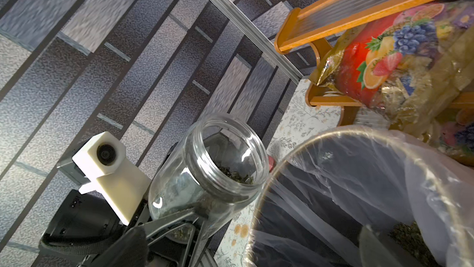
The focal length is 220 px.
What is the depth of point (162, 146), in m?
0.70
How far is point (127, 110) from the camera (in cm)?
64.3
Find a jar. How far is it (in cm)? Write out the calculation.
Position in the image: (190, 184)
Edge pixels: (172, 151), (246, 205)
Apparent size = √((246 − 172)² + (205 − 151)²) = 92 px
Physical size ≈ 7.2 cm
Depth = focal length × physical size / apparent size = 220 × 7.2 / 92 = 17.2 cm
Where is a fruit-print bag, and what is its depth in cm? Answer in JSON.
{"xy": [419, 53], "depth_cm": 30.6}
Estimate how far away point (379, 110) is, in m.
0.33
